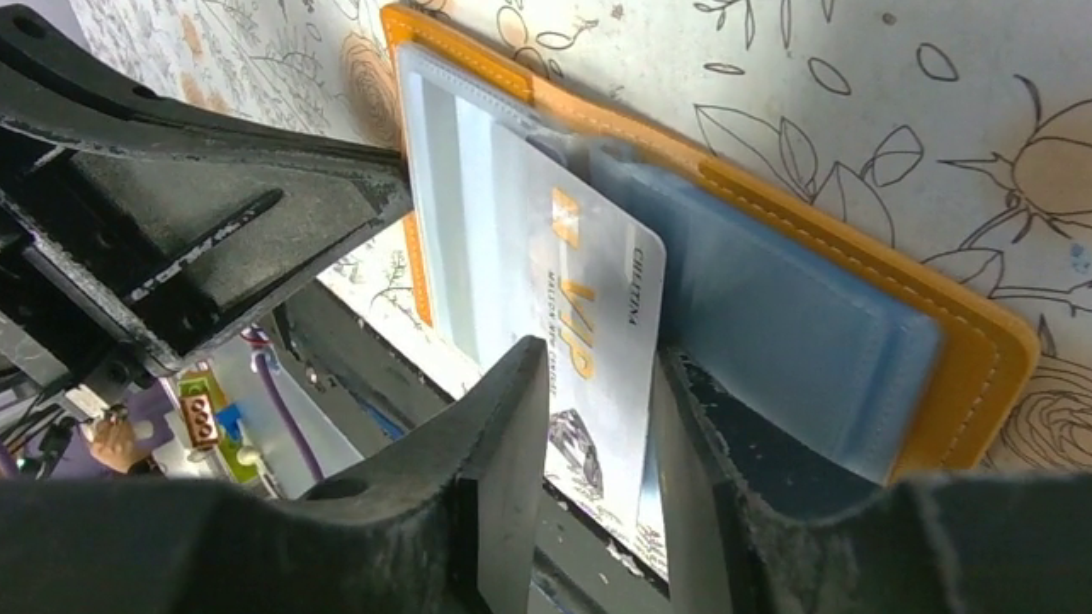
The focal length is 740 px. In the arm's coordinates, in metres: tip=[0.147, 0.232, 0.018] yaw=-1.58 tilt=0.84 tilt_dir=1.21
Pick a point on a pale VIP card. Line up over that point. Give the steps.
Pale VIP card: at (589, 259)
Where the gripper would land: (615, 340)
Offset right in the picture ≈ -0.008 m
Offset up in the picture ≈ 0.016 m
Picture right, in the arm's axes = (cos(yaw), sin(yaw)) = (cos(-1.58), sin(-1.58)) = (-0.009, -1.000)
Picture up, in the arm's axes = (-sin(yaw), cos(yaw)) = (1.000, -0.009)
Move = offset right · picture right + offset up · picture up = -0.008 · (-0.009, -1.000) + 0.016 · (1.000, -0.009) = (0.016, 0.008) m
Goal = tip + move = (0.147, 0.232) + (0.016, 0.008) = (0.163, 0.240) m
Distance to move = √(0.016² + 0.008²) = 0.018 m
Lined up before the move (within 0.02 m)? 0.018 < 0.02, so yes
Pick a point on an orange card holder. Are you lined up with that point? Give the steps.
Orange card holder: at (990, 341)
Where the gripper would land: (615, 340)
Offset right in the picture ≈ 0.063 m
Offset up in the picture ≈ 0.035 m
Picture right, in the arm's axes = (cos(yaw), sin(yaw)) = (cos(-1.58), sin(-1.58)) = (-0.009, -1.000)
Picture up, in the arm's axes = (-sin(yaw), cos(yaw)) = (1.000, -0.009)
Move = offset right · picture right + offset up · picture up = 0.063 · (-0.009, -1.000) + 0.035 · (1.000, -0.009) = (0.034, -0.063) m
Goal = tip + move = (0.147, 0.232) + (0.034, -0.063) = (0.181, 0.169) m
Distance to move = √(0.034² + (-0.063)²) = 0.072 m
Lined up (within 0.02 m)? 0.072 ≥ 0.02, so no
